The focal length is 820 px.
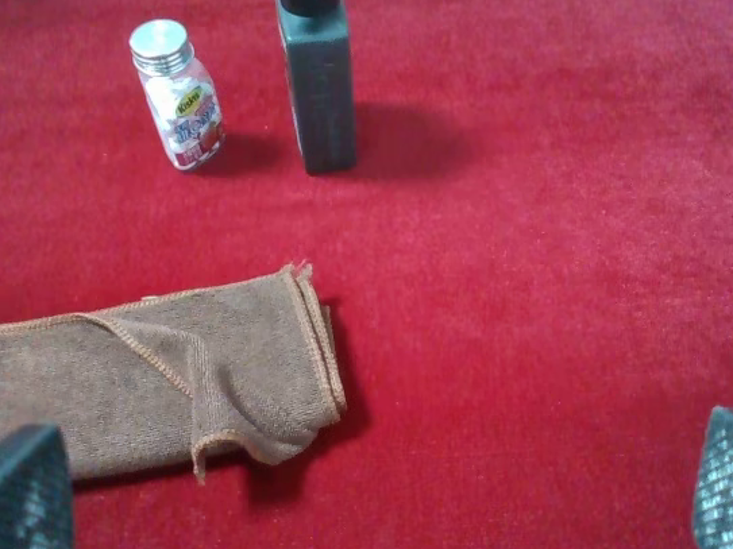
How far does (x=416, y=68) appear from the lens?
1.823 feet

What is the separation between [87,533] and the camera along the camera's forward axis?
1.250 feet

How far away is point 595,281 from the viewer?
45.1 cm

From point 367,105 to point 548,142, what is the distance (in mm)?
118

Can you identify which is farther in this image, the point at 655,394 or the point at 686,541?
the point at 655,394

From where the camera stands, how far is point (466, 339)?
433mm

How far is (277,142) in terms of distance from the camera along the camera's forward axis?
0.521 meters

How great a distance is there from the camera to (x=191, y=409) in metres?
0.391

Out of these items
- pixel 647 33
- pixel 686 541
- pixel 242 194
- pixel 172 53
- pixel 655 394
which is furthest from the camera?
pixel 647 33

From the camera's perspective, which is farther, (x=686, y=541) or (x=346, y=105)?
(x=346, y=105)

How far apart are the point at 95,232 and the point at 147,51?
0.111 meters

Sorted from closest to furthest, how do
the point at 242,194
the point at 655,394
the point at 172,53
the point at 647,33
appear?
the point at 655,394
the point at 172,53
the point at 242,194
the point at 647,33

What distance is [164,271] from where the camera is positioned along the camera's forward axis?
0.465 m

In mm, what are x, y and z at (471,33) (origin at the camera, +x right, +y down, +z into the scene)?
(73, -168, 574)

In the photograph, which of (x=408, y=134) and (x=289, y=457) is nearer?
(x=289, y=457)

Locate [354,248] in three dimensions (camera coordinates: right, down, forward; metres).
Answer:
(-0.007, -0.015, 0.470)

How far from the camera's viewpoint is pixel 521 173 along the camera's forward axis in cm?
49.8

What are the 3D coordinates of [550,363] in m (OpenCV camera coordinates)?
(0.094, 0.046, 0.423)

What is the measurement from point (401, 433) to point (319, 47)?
0.199 m

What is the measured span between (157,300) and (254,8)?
264 millimetres

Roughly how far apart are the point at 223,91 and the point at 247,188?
0.089 meters

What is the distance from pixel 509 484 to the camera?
0.387 metres

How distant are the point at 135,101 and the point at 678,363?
370 millimetres
